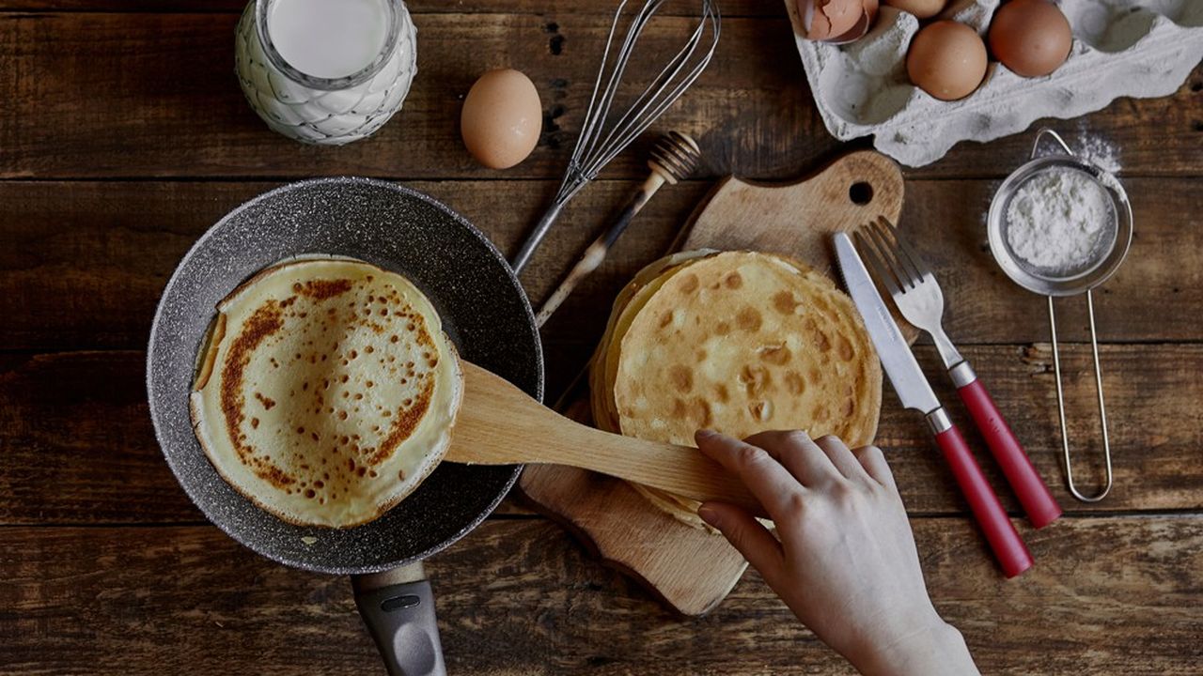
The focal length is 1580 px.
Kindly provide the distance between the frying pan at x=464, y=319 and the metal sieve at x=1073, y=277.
about 360 millimeters
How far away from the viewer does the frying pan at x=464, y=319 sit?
about 887 millimeters
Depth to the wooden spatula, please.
about 809 millimeters
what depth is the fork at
about 914 millimeters
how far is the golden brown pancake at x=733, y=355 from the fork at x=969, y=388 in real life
about 146 millimeters
